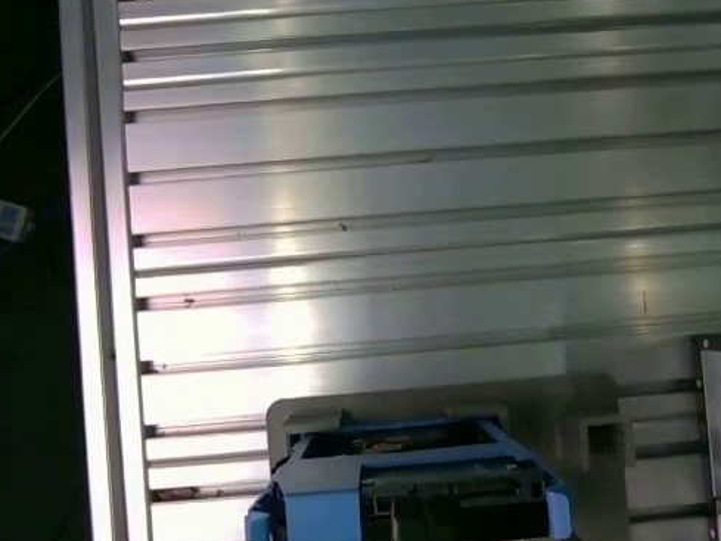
Is the spot at pixel (5, 137) set back farther from the camera than the disk seen at (412, 479)?
yes
What is the range offset of the spot at pixel (34, 431) behind the spot at pixel (367, 271)? [centimeters] A rough figure will do. Leave out the unit.
79
Estimate how far from the lens the spot at pixel (145, 419) is. [centimeters] A rough figure will do. Leave out the unit.
36
In this image, is the spot at pixel (70, 490) over 200 centimetres away from the camera?
no
In this picture, how far from the camera is the spot at pixel (518, 534)? [centimeters] A rough figure will do. Leave out the unit.
20
Range to the spot at pixel (16, 400)? [centimeters] A rough figure will do. Leave out the unit.
117
